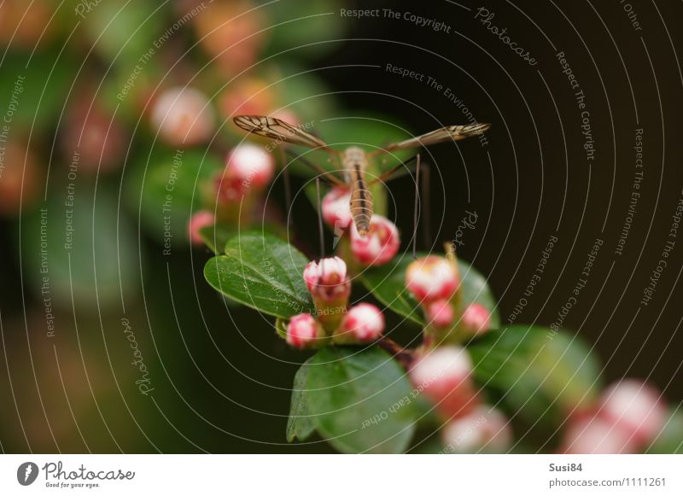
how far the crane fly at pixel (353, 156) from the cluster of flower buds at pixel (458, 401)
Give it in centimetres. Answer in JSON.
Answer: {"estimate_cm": 2.9}
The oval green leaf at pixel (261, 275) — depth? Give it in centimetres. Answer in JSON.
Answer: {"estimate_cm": 10.7}
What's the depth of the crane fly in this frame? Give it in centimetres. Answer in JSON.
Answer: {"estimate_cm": 12.0}
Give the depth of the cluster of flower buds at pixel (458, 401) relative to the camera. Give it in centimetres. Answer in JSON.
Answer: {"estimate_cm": 11.2}
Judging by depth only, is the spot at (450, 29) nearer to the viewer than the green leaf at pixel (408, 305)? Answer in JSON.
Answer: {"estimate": false}
